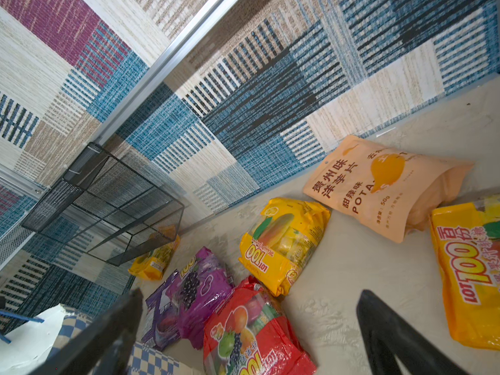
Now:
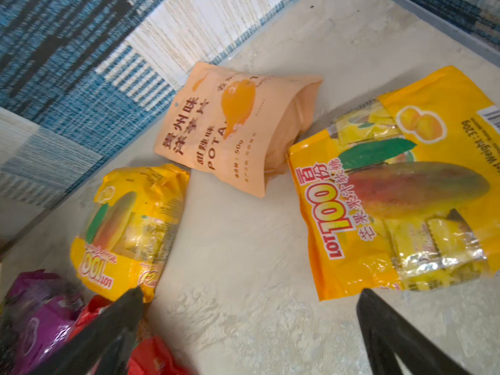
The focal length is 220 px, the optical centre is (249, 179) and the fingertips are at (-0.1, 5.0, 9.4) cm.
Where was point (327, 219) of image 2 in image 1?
[465, 271]
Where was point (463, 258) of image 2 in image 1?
out of view
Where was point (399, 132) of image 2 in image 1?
out of view
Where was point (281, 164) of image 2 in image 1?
[421, 222]
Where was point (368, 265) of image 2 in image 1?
out of view
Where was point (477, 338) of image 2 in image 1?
out of view
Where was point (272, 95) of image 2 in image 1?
[420, 168]
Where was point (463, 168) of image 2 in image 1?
out of view
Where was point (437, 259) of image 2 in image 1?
out of view
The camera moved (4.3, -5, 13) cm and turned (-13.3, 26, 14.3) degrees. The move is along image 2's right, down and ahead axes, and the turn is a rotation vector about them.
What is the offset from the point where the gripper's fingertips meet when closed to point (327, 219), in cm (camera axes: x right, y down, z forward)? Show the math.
Match in image 1: (465, 271)
Lens distortion: small, but non-square pixels can throw off triangulation
Estimated depth ≈ 18.6 cm
Right of the camera ≈ 6.6 cm
Down from the camera ≈ 3.2 cm
Offset = (right, down, depth) − fingertips = (6.6, 3.2, 18.6) − (-0.1, 5.0, 9.4) = (6.7, -1.8, 9.2) cm
Between the fingers? no
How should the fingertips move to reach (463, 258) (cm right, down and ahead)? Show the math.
Match in image 1: out of view, so can't triangulate
Estimated depth ≈ 14.2 cm
Right of the camera ≈ 13.9 cm
Down from the camera ≈ 4.8 cm
Offset = (right, down, depth) − fingertips = (13.9, 4.8, 14.2) − (-0.1, 5.0, 9.4) = (14.0, -0.2, 4.8) cm
Between the fingers? no
